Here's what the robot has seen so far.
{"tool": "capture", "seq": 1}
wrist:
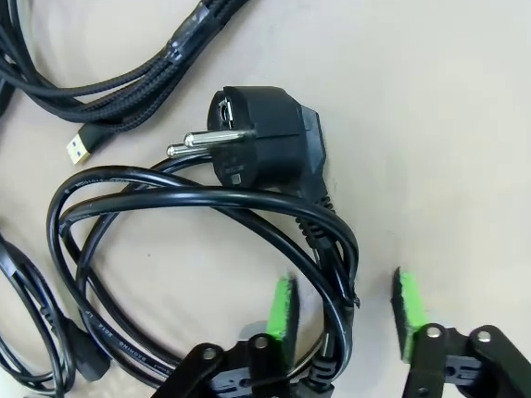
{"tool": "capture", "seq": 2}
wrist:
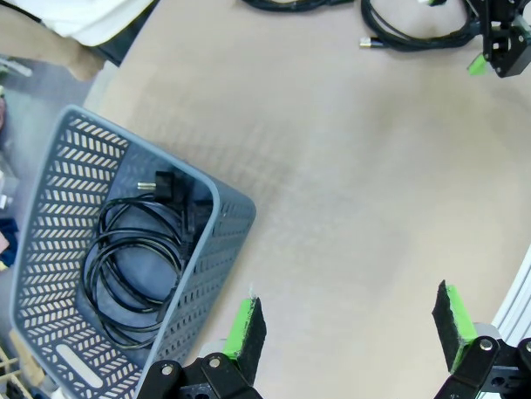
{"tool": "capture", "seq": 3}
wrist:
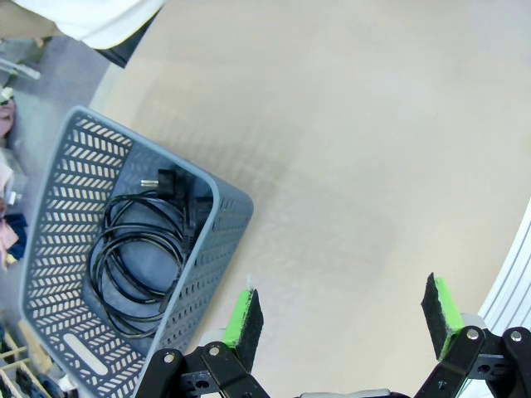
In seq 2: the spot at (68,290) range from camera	39.5 cm
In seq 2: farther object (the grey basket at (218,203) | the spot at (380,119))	The spot at (380,119)
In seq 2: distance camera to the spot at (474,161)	29.0 cm
